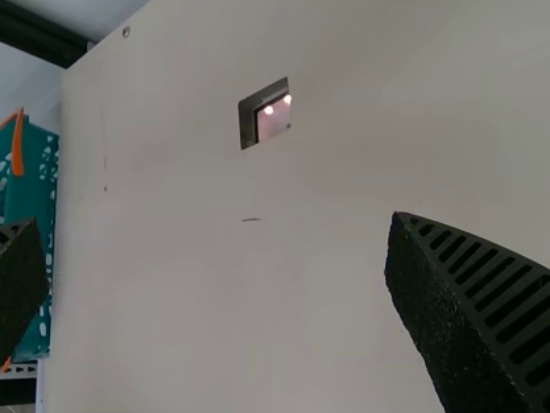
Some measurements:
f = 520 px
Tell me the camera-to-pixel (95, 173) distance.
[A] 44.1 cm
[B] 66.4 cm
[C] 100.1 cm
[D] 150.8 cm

B

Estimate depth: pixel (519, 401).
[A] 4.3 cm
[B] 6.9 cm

B

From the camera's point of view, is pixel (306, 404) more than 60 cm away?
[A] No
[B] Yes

A

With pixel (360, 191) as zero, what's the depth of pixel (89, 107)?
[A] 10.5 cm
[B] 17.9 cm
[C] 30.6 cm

C

